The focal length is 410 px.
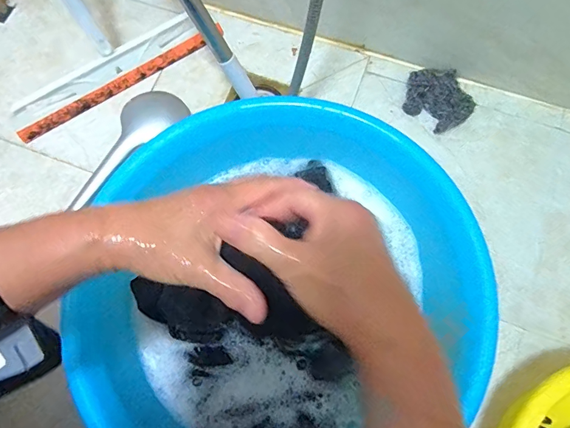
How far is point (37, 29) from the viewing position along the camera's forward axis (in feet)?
2.158

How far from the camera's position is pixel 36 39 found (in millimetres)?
652

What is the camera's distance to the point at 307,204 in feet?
0.848

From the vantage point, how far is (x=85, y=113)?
0.615 m

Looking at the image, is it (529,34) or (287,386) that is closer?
(287,386)

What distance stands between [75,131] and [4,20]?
0.246 metres

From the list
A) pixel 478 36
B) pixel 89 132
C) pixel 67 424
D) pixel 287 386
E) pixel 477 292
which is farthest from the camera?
pixel 89 132

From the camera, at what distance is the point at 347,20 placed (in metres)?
0.602

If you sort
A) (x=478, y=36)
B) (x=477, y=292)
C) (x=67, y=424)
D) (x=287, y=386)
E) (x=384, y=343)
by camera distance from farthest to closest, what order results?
1. (x=478, y=36)
2. (x=67, y=424)
3. (x=287, y=386)
4. (x=477, y=292)
5. (x=384, y=343)

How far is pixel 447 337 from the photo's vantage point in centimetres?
41.2

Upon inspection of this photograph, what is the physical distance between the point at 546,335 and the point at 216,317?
41.1cm

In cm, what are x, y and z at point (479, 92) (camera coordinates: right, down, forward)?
(29.2, -18.3, 60.9)

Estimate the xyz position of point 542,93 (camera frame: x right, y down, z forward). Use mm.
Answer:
(380, -178, 600)

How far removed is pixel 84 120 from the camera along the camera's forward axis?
0.614 metres

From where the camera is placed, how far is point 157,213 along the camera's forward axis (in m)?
0.265

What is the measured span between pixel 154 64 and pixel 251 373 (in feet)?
1.541

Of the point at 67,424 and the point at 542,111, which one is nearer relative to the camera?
the point at 67,424

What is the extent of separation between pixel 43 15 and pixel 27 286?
0.607m

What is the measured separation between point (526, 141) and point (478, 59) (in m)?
0.138

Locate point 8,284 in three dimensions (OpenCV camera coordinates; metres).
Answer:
(-0.161, 0.041, 0.236)

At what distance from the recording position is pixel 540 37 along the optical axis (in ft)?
1.738

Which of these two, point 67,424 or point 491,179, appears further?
point 491,179

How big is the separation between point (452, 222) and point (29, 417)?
0.549m
